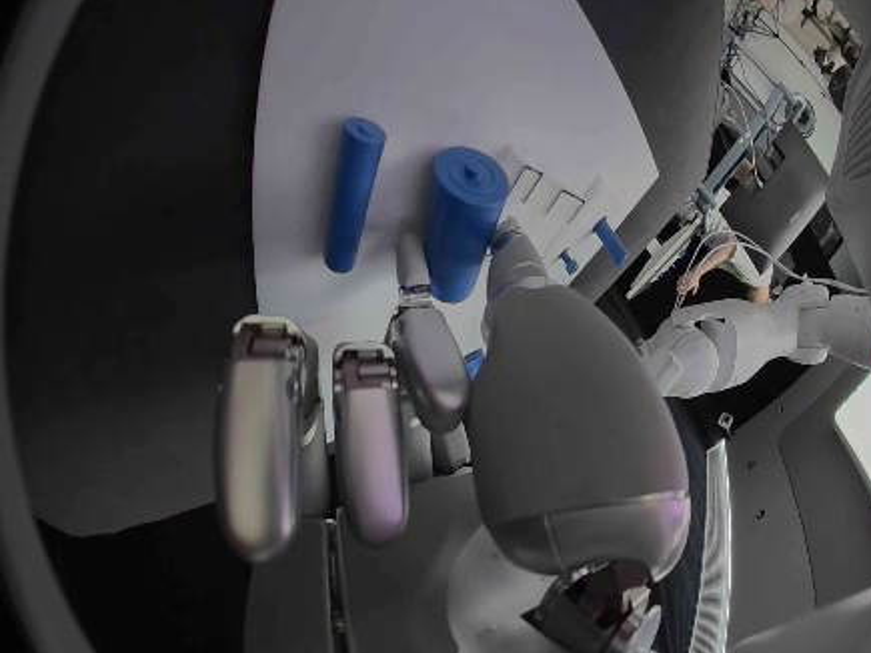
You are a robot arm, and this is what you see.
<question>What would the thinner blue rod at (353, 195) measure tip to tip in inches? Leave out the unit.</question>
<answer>1.9</answer>
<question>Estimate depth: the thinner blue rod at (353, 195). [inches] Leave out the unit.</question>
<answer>3.2</answer>
